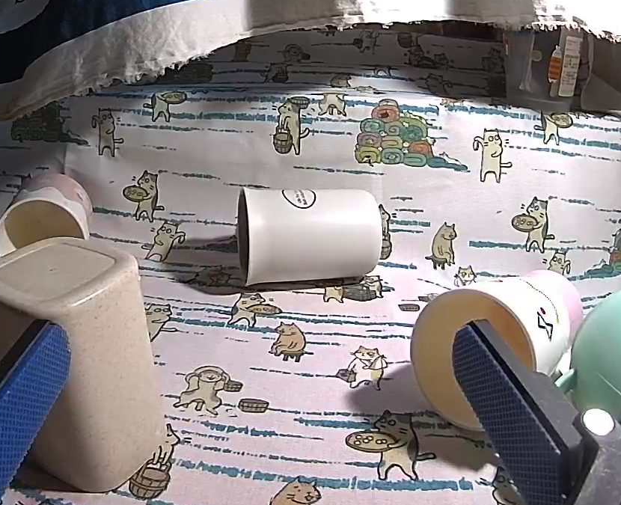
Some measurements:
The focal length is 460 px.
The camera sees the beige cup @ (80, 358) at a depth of 0.155 metres.
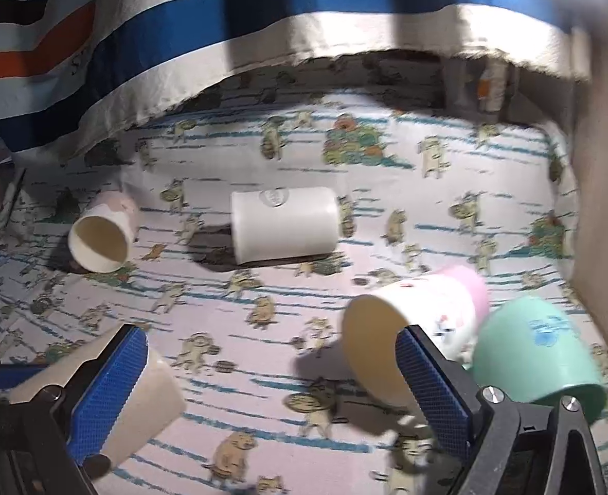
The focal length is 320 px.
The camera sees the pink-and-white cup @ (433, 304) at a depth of 0.179 metres.
